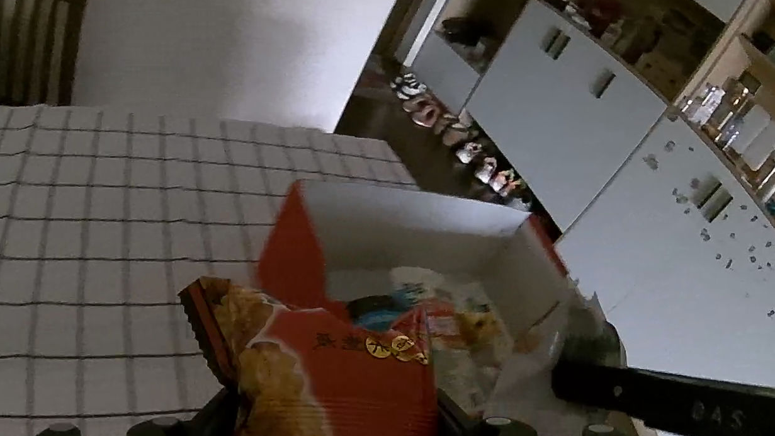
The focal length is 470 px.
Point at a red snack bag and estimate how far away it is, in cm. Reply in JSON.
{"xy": [338, 418], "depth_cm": 11.1}
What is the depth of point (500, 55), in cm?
219.8
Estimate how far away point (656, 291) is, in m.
1.569
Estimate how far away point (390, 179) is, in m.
0.610
